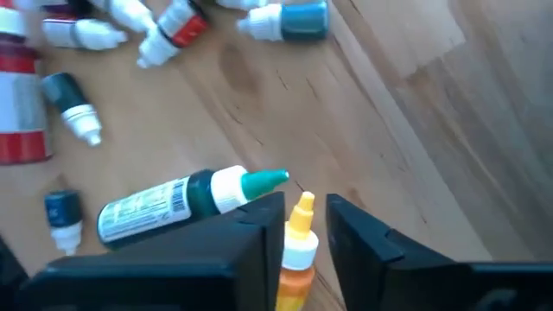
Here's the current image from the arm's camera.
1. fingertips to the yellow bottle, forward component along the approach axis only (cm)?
1.7
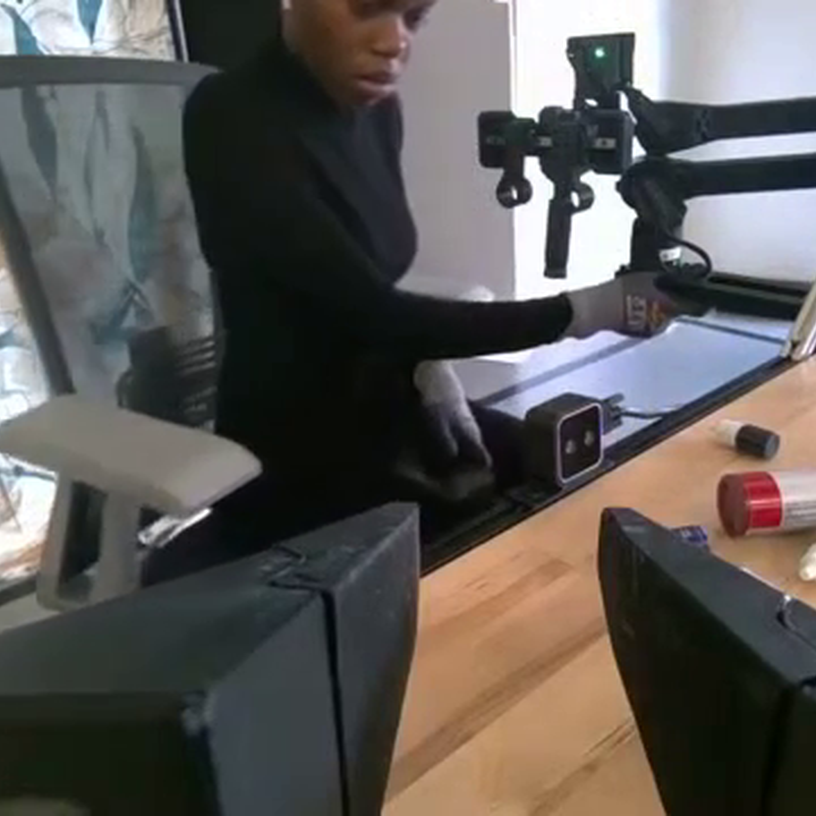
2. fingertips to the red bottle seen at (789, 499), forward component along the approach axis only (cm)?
25.9
